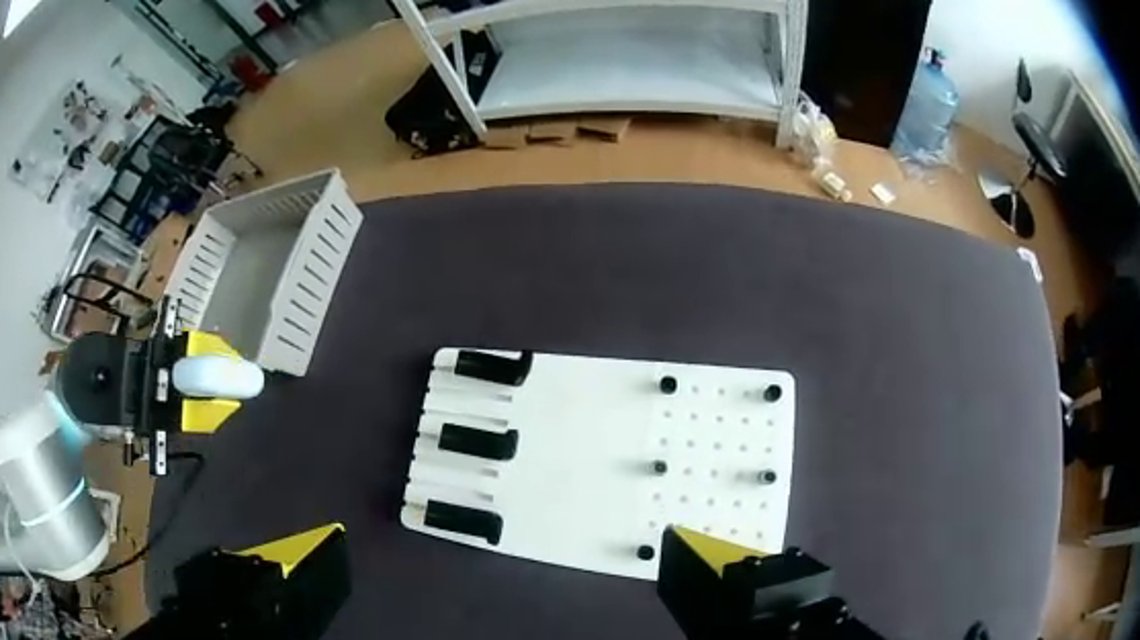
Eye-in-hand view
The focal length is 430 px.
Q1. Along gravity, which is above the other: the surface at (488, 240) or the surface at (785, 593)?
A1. surface at (785, 593)

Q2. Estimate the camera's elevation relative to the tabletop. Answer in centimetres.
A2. 32.1

